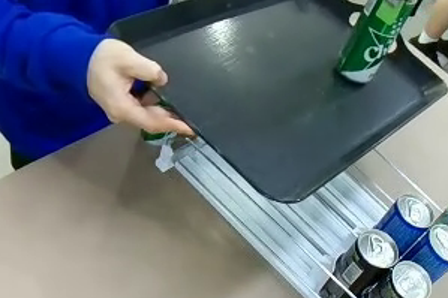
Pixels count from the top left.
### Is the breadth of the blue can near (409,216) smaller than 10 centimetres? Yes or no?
yes

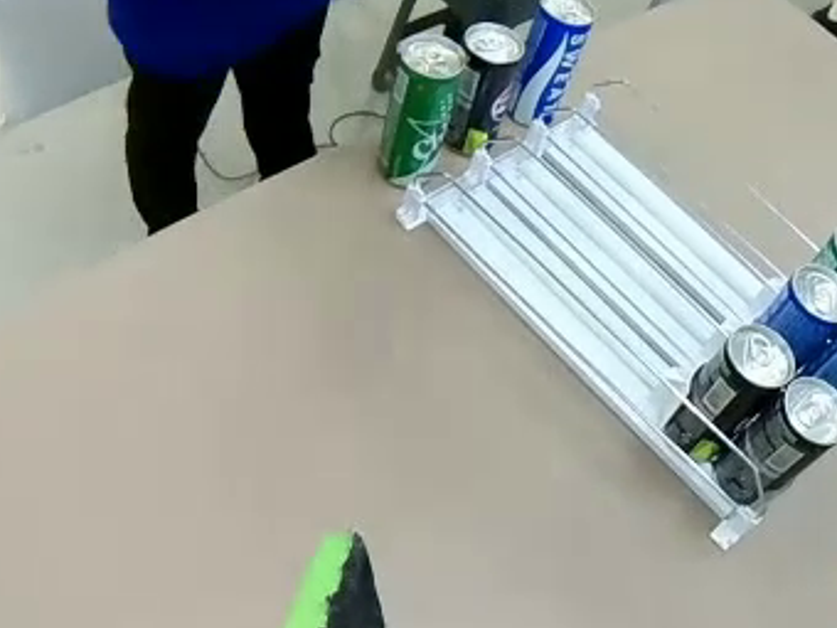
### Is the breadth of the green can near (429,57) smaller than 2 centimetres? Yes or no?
no

